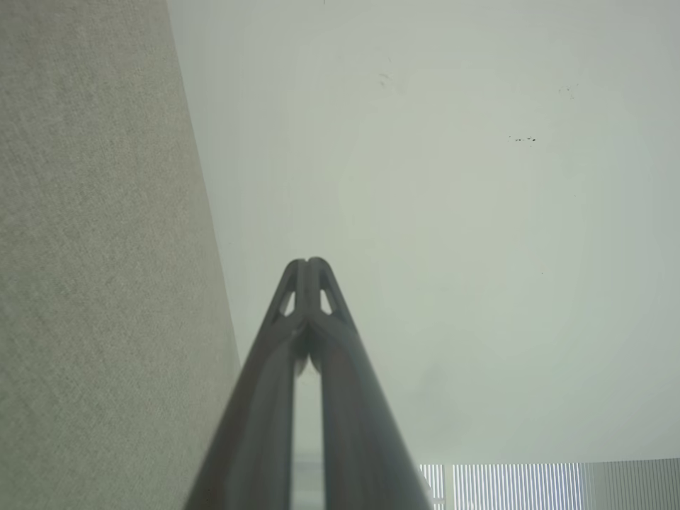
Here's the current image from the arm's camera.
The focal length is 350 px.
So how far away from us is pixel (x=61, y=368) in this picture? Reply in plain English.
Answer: The distance between the lens and pixel (x=61, y=368) is 173 millimeters.
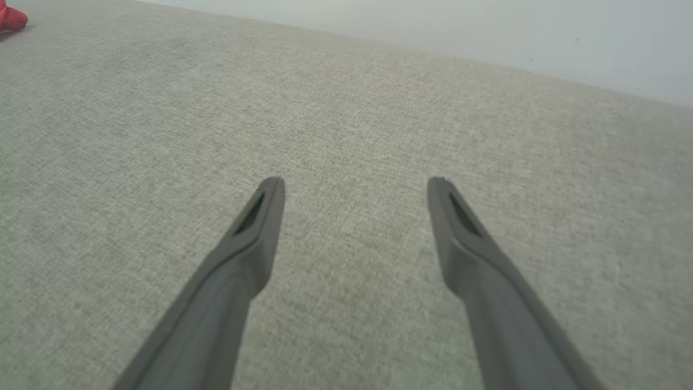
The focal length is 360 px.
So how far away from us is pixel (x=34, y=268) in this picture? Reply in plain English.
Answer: The distance between the lens and pixel (x=34, y=268) is 132 millimeters.
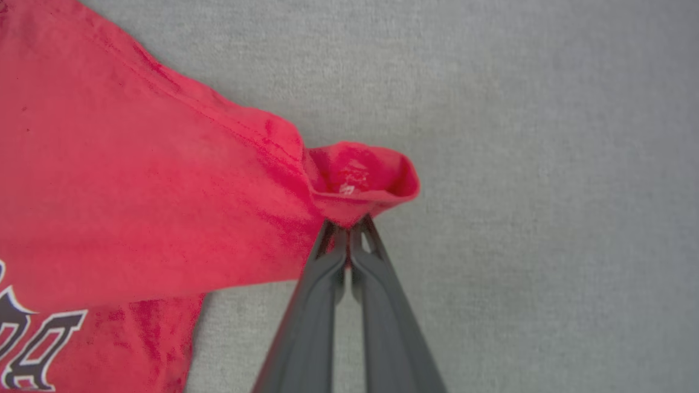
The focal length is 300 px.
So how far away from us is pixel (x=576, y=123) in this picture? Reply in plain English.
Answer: The distance between the lens and pixel (x=576, y=123) is 187 millimeters.
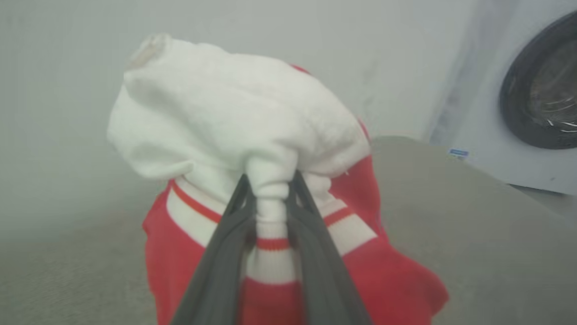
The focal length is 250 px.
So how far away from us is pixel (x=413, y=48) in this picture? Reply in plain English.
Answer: The distance between the lens and pixel (x=413, y=48) is 678 millimeters.
